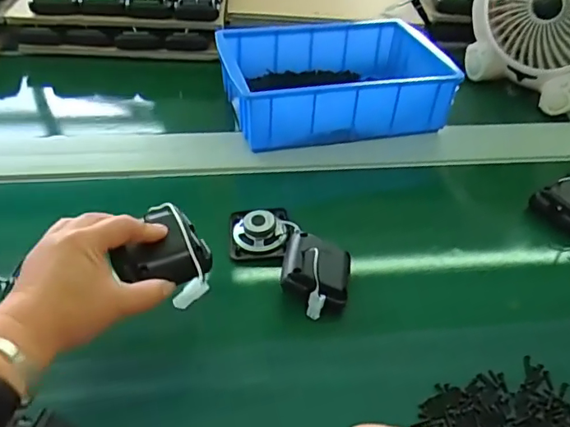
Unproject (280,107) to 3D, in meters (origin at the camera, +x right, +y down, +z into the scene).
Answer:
(-0.005, -0.129, 0.624)

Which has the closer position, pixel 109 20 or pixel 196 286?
pixel 196 286

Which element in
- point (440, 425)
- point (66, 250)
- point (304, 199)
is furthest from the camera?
point (304, 199)

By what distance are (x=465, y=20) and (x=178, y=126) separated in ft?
1.801

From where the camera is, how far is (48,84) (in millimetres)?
913

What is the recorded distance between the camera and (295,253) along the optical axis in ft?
1.621

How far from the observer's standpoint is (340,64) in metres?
0.815

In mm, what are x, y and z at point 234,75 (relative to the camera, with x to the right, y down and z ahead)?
(-62, -171, 640)

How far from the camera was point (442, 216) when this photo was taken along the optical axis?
1.059 m

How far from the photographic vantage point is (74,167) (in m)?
1.011

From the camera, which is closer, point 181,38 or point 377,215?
point 181,38

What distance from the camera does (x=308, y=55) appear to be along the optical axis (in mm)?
798

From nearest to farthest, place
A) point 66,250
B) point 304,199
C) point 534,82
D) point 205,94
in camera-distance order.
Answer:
point 66,250, point 534,82, point 205,94, point 304,199

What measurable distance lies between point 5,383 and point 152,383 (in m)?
0.236

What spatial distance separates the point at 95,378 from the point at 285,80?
51.3cm

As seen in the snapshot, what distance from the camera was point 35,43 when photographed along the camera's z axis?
0.832 metres

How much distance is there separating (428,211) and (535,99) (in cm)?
34.0

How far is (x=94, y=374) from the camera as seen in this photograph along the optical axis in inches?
19.58

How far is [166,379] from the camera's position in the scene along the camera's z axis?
51.3 centimetres

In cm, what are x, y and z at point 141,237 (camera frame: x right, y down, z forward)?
(-10.6, 1.8, 38.0)

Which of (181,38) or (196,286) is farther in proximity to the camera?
(181,38)

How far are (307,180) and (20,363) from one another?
81.8 cm

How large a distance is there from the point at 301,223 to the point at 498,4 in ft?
1.862
